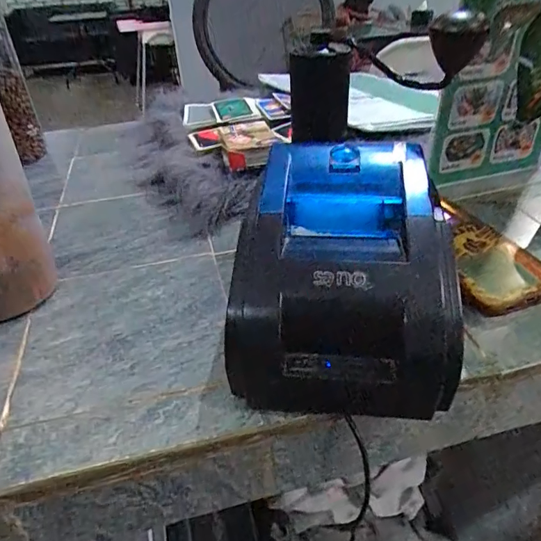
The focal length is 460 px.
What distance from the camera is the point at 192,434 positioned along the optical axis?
0.843 feet

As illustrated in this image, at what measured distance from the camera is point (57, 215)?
0.49 meters

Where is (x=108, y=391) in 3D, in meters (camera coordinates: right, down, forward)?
(-0.101, 0.076, 0.285)

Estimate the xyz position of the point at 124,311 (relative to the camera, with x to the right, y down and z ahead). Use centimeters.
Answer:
(-11.2, 3.2, 34.8)

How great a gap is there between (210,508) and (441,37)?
34.2 centimetres

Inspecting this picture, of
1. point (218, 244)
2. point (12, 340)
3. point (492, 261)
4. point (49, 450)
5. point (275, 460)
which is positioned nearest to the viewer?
point (49, 450)

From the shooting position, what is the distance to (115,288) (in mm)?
371

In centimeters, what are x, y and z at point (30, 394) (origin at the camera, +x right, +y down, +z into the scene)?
(-15.1, 7.8, 28.6)

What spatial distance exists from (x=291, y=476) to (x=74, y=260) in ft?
0.86

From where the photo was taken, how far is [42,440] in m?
0.26

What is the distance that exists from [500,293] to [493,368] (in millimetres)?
69

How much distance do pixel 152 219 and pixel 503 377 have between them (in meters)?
0.34

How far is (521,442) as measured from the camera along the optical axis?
2.388ft

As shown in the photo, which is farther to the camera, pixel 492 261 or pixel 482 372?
pixel 492 261

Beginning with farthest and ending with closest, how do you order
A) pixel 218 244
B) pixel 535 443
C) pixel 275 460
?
pixel 535 443 → pixel 218 244 → pixel 275 460

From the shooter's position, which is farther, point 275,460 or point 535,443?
point 535,443

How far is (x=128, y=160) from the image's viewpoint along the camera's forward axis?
2.020 feet

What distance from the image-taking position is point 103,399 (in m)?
0.28

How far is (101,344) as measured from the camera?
31.7 centimetres

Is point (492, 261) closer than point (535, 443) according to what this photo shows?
Yes

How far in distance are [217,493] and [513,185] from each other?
434 mm

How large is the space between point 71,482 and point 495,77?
1.573ft

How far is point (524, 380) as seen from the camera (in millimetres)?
298
